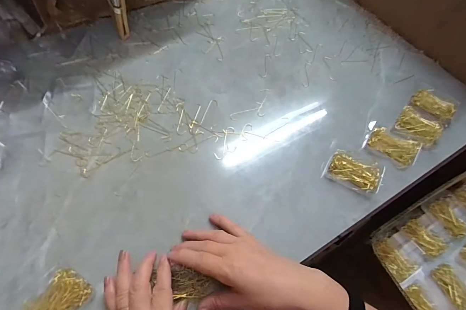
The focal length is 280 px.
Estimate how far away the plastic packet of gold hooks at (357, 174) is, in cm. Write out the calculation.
Endpoints: (328, 161), (380, 183)
Physical span: about 8.5 cm
Apparent span = sqrt((380 - 328)^2 + (183 - 161)^2) = 56 px
Distance from the camera = focal length * physical span / apparent span = 280 * 8.5 / 56 = 42.5 cm
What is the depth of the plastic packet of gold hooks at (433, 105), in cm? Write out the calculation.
Endpoints: (414, 94), (453, 116)
Physical span: about 8.0 cm
Apparent span = sqrt((453 - 414)^2 + (116 - 94)^2) = 45 px
Distance from the camera = focal length * physical span / apparent span = 280 * 8.0 / 45 = 49.8 cm
